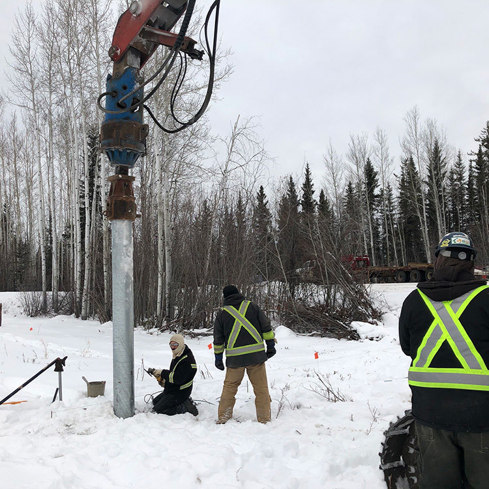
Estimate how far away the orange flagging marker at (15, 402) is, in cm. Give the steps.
Opposite edges: (3, 404), (26, 401)
Real span parallel to the image plane ≈ 29.4 cm
Span in pixels = √((26 − 3)² + (404 − 401)²) = 23 px
Focal length ≈ 430 px
Distance = focal length × real span ÷ span in pixels = 430 × 29.4 ÷ 23 = 549.7 cm
